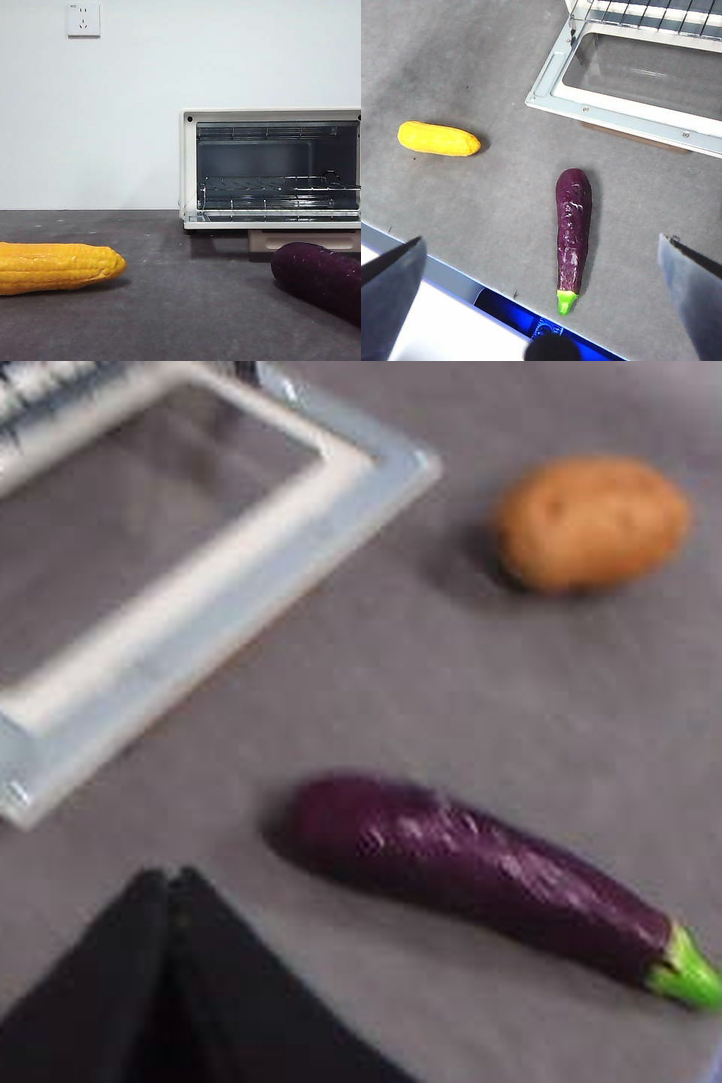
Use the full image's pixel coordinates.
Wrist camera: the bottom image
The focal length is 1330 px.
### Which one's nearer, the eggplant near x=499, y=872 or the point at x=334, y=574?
Going with the eggplant near x=499, y=872.

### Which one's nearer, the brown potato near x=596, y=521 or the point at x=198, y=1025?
Going with the point at x=198, y=1025.

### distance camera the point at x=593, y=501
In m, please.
Roughly 0.625 meters from the viewpoint.

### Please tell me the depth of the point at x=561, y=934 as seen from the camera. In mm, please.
Around 508 millimeters.

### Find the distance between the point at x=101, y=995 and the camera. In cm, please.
10.1 centimeters, roughly.

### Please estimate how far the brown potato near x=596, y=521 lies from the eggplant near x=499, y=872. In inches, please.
I'd say 7.8 inches.

